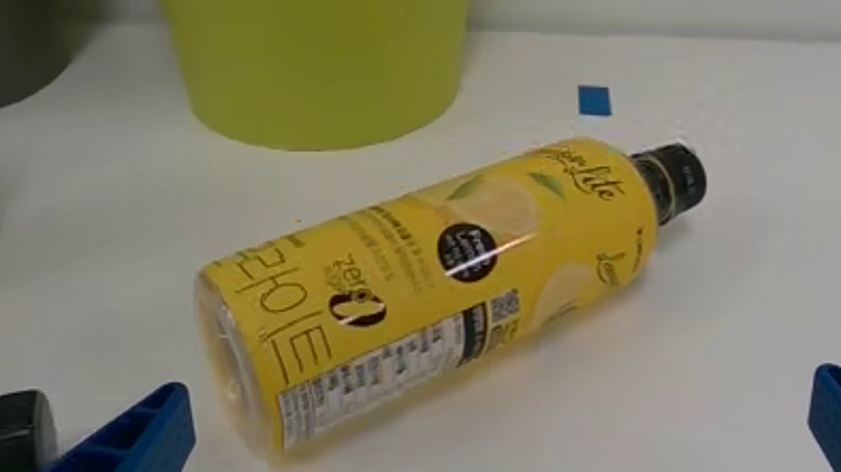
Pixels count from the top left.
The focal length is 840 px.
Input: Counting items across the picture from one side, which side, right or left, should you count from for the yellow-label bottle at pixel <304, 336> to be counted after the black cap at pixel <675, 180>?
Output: Right
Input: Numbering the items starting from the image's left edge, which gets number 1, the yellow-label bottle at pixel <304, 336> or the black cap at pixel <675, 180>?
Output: The yellow-label bottle
